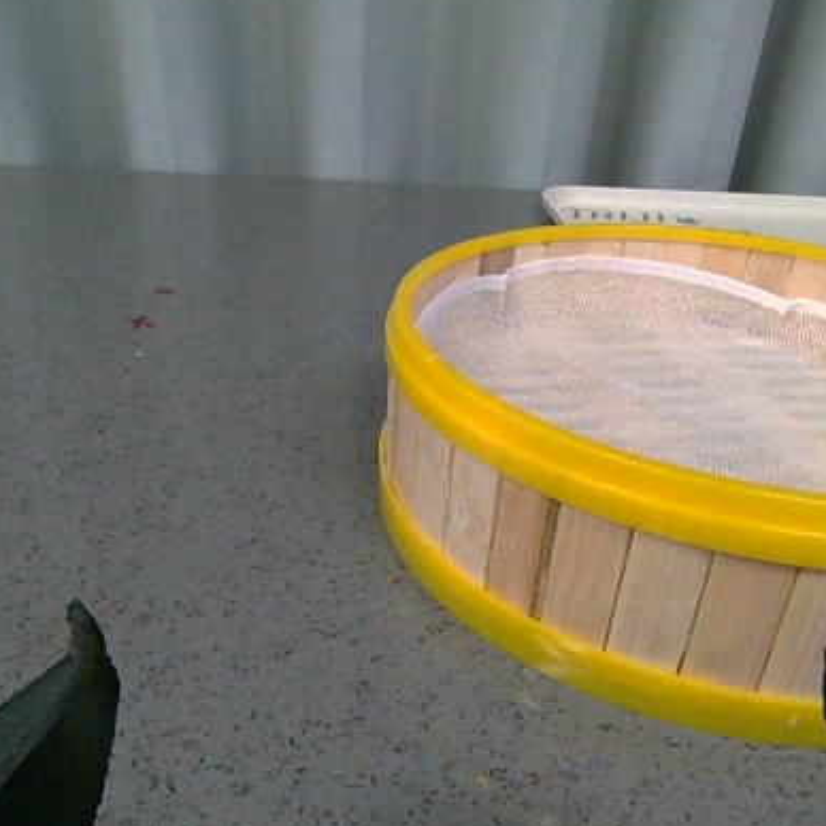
The fingertips would draw even with the steamer basket at pixel <682, 592> after a forward move of 7.7cm.
The lateral shift required before the jaws line up with the steamer basket at pixel <682, 592> is 5.8cm to the right.
